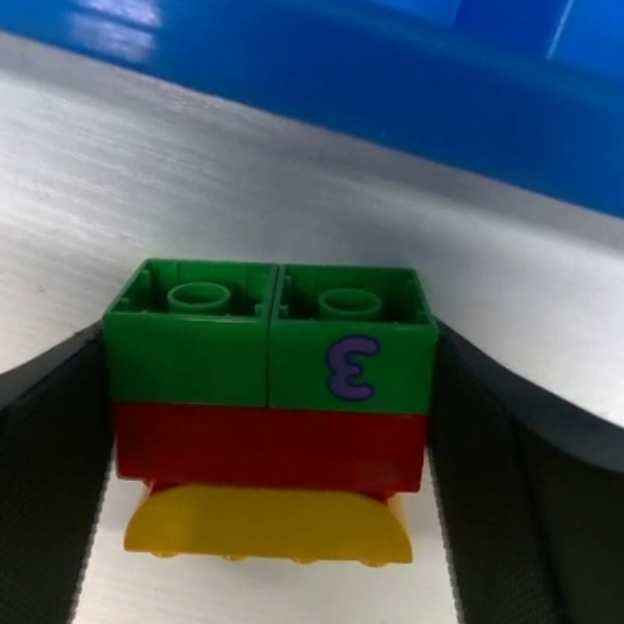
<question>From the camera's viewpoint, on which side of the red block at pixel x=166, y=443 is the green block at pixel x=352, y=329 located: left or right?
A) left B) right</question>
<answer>B</answer>
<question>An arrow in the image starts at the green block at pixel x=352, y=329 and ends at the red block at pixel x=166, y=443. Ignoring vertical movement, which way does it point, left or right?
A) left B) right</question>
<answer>A</answer>
